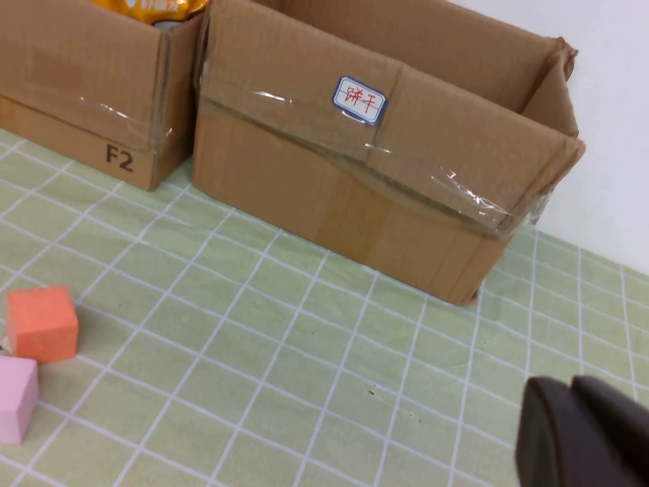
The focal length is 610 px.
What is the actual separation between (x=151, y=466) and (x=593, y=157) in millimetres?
508

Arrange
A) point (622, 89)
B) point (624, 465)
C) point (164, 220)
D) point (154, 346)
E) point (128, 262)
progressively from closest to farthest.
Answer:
1. point (624, 465)
2. point (154, 346)
3. point (128, 262)
4. point (164, 220)
5. point (622, 89)

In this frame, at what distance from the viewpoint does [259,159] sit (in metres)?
0.523

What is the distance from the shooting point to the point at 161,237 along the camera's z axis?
20.21 inches

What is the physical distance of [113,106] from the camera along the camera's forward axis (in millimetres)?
504

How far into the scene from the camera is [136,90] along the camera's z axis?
48.7 cm

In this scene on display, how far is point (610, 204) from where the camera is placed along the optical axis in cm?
64.9

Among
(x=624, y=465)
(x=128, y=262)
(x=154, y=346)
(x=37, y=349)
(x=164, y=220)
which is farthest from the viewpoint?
(x=164, y=220)

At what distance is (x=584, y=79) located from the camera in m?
0.588

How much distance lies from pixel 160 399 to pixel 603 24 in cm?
49.2

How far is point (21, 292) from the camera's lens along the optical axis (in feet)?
1.301

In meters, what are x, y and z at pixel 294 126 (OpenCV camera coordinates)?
(-0.022, -0.103, 0.485)

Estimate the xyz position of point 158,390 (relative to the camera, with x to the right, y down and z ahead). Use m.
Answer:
(-0.109, 0.088, 0.411)

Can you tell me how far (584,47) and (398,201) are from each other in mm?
246

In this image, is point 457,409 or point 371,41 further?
point 371,41

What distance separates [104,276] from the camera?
1.535 ft

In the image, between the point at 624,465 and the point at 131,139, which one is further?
the point at 131,139

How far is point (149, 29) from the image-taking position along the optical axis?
453mm

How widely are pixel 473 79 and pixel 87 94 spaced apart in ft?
1.154

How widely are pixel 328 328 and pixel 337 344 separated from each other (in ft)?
0.055

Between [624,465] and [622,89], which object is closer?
[624,465]

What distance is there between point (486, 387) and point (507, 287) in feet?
0.443

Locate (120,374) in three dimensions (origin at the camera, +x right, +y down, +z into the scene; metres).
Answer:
(-0.135, 0.078, 0.411)
